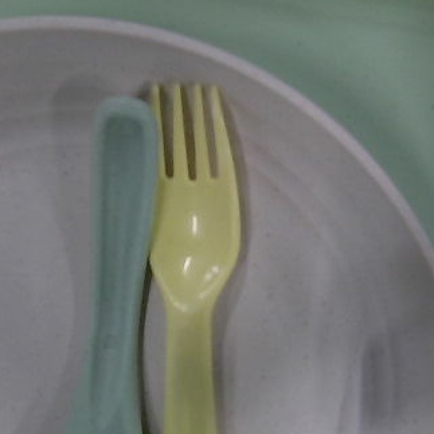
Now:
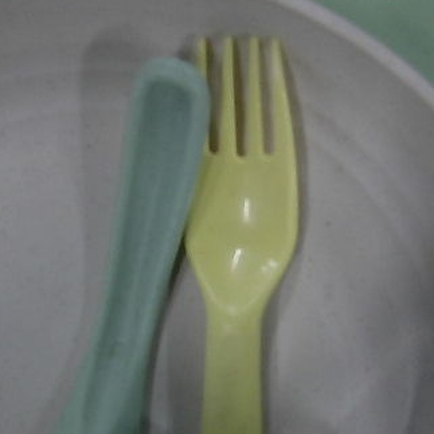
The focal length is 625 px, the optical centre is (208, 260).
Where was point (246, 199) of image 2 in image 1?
[194, 216]
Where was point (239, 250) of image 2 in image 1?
[189, 259]
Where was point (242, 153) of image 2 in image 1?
[193, 178]
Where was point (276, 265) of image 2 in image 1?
[220, 271]
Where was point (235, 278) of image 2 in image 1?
[189, 282]
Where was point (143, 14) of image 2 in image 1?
[105, 65]
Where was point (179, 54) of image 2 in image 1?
[137, 97]
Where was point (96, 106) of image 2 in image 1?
[70, 140]
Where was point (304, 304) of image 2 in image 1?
[249, 303]
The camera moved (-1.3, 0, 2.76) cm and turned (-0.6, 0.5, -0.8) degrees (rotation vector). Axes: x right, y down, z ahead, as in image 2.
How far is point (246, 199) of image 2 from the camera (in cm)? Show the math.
Same point in image 1: (194, 216)
Lens distortion: small
With the camera's turn undone = (194, 216) rotated by (0.6, -0.5, 0.8) degrees = (189, 209)
Parallax in x = 189 − 246 = -57 px
Pixels from centre = 189 − 208 = -19 px
Depth = (focal length × move right − pixels from centre × move ahead) / parallax = (625 × (-1.3) − (-19) × 2.76) / (-57) = (-812.5 − (-52.44)) / (-57) = -760.06 / (-57) = 13.3 cm
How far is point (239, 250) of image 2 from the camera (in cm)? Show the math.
Same point in image 1: (189, 259)
Lens distortion: small
With the camera's turn undone = (189, 259) rotated by (0.6, -0.5, 0.8) degrees = (184, 252)
Parallax in x = 184 − 239 = -55 px
Pixels from centre = 184 − 208 = -24 px
Depth = (focal length × move right − pixels from centre × move ahead) / parallax = (625 × (-1.3) − (-24) × 2.76) / (-55) = (-812.5 − (-66.24)) / (-55) = -746.26 / (-55) = 13.6 cm
